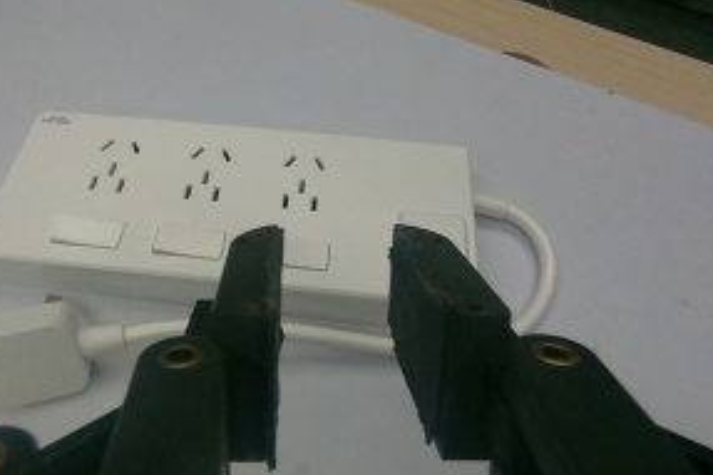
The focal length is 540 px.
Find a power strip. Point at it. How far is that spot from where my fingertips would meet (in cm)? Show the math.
Where the fingertips would meet: pixel (332, 269), depth ~ 11.2 cm
Power strip: pixel (130, 195), depth ~ 24.2 cm
Ahead = object depth - fingertip depth = 24.2 - 11.2 = 13.0 cm
Right of the fingertips ~ -8.0 cm
Down from the fingertips ~ -2.6 cm
Total distance = sqrt(ahead**2 + right**2 + down**2) = sqrt(13.0**2 + (-8.0)**2 + (-2.6)**2) = 15.5 cm
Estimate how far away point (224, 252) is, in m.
0.225
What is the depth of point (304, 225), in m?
0.232
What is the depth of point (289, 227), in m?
0.231
